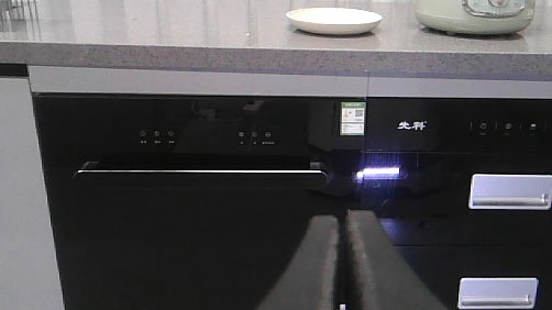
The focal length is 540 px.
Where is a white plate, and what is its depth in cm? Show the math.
Position in the image: (309, 23)
Edge pixels: (290, 21), (379, 21)
Apparent size = 379 − 290 = 89 px
Actual size ≈ 17.2 cm
Distance = focal length × actual size / apparent size = 540 × 17.2 / 89 = 104.4 cm
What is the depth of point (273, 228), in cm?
105.7
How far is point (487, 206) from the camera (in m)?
1.070
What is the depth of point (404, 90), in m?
0.982
